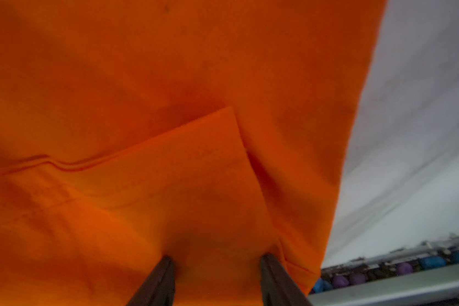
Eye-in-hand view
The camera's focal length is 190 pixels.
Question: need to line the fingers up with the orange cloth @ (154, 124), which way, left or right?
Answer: Hmm, left.

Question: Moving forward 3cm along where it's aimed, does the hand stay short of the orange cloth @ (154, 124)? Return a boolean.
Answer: false

